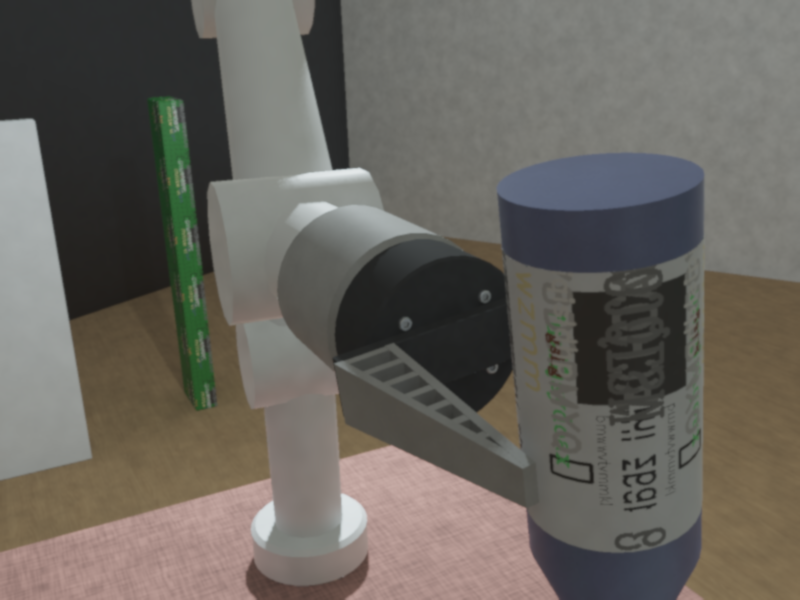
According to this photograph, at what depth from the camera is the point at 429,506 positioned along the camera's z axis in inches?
30.79

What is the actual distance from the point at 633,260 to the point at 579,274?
0.012 meters

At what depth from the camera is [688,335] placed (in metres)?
0.200

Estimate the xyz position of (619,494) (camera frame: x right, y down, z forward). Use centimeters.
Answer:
(5.6, 5.0, 21.1)

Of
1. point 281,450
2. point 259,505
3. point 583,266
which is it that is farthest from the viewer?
point 259,505

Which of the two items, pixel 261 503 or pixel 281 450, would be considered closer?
pixel 281 450

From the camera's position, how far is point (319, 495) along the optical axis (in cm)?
67.2

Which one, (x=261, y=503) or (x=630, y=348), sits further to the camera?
(x=261, y=503)

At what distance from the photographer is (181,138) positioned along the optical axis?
229.7 centimetres

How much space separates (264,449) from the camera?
2292mm

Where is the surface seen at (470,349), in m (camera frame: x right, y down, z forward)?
(0.026, 0.018, 0.307)

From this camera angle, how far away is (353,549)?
683mm

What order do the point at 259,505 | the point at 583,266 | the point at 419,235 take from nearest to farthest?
the point at 583,266 → the point at 419,235 → the point at 259,505

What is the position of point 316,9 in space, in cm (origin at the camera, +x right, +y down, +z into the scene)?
(-43.8, -152.2, 433.2)

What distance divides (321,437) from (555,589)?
433 millimetres

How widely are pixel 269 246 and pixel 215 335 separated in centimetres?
284.7

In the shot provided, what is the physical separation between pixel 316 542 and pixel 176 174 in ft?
5.972

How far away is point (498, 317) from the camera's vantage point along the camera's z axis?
30.9cm

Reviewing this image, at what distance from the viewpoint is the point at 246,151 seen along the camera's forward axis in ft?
1.525

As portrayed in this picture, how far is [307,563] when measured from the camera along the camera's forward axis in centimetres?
66.4

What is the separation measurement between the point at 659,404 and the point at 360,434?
2192 mm

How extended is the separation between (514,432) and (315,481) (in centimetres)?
173.1
